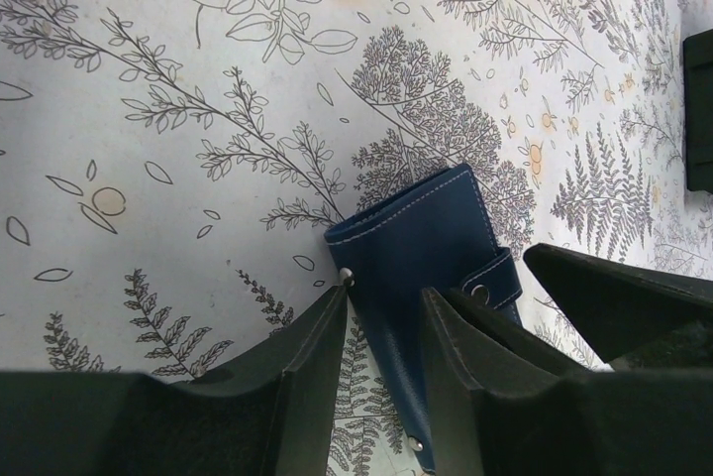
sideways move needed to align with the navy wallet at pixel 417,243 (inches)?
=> right 0.5 inches
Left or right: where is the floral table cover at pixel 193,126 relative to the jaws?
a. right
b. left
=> b. left
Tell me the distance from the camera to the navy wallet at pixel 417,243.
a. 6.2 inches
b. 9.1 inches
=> a. 6.2 inches
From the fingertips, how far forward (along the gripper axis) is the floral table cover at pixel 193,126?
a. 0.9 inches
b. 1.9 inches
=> a. 0.9 inches
